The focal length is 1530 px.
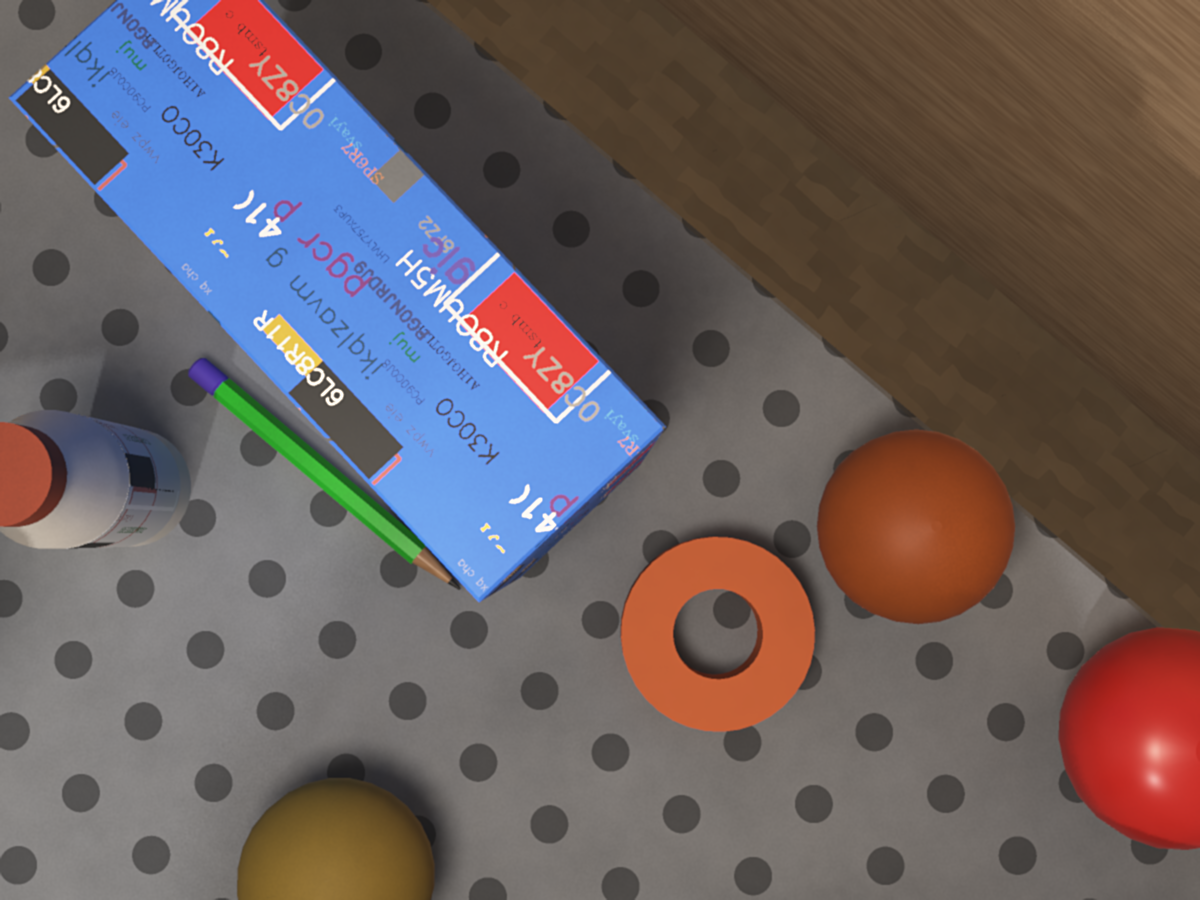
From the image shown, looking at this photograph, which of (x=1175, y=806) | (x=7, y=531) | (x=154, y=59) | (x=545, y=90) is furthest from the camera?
(x=545, y=90)

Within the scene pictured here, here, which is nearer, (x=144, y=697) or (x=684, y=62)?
(x=144, y=697)

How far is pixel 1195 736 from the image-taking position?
49.4 cm

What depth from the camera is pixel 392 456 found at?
14.26 inches

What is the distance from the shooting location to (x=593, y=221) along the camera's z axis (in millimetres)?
572

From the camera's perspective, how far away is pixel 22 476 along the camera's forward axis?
439 millimetres

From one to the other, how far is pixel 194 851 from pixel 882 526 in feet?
0.90

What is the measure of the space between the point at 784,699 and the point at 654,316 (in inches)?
5.81

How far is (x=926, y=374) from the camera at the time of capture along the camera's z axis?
1.23 metres

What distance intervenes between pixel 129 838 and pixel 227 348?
0.18 meters

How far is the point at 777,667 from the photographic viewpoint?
54.4cm

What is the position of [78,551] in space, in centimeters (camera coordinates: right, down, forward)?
(-19.2, 3.7, 56.4)

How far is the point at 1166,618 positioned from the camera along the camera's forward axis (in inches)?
48.18

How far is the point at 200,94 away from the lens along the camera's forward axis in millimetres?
367

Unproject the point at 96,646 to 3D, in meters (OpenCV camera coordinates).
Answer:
(-0.184, 0.072, 0.562)

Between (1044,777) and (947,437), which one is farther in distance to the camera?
(1044,777)

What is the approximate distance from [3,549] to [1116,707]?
39.7 centimetres
